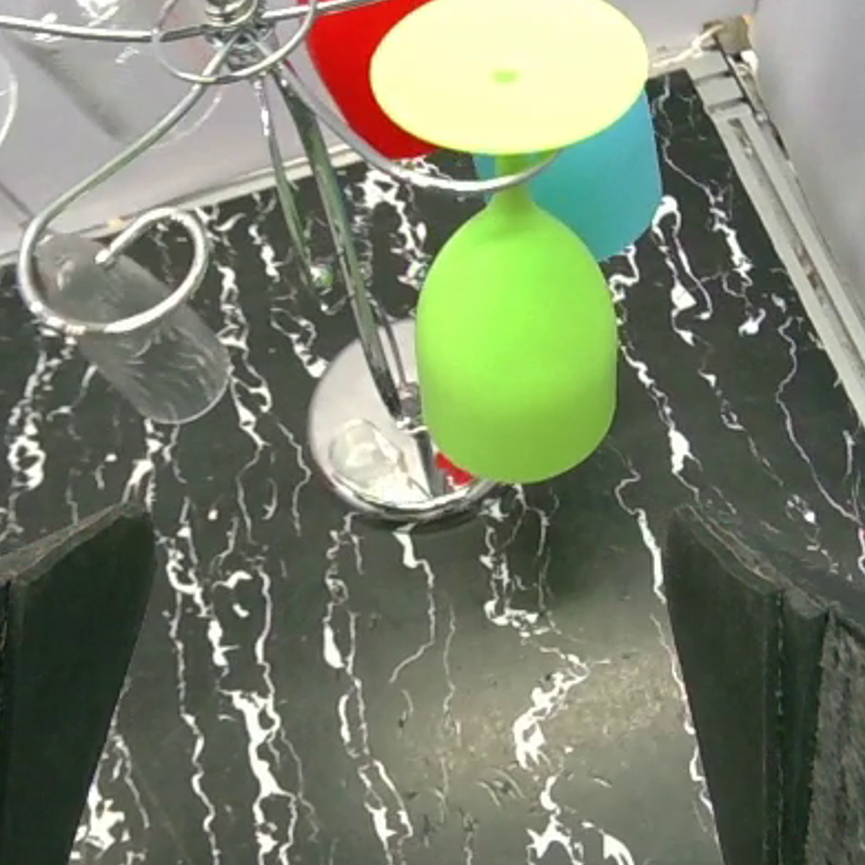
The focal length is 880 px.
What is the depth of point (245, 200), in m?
0.67
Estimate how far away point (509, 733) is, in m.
0.48
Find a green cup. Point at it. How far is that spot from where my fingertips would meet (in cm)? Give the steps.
Where the fingertips would meet: pixel (406, 521), depth ≈ 14.9 cm
Green cup: pixel (520, 349), depth ≈ 30.0 cm
Ahead = object depth − fingertip depth = 30.0 − 14.9 = 15.1 cm
Right of the fingertips ≈ 3.1 cm
Down from the fingertips ≈ -4.2 cm
Distance = √(ahead² + right² + down²) = √(15.1² + 3.1² + (-4.2)²) = 16.0 cm
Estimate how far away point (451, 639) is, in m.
0.51
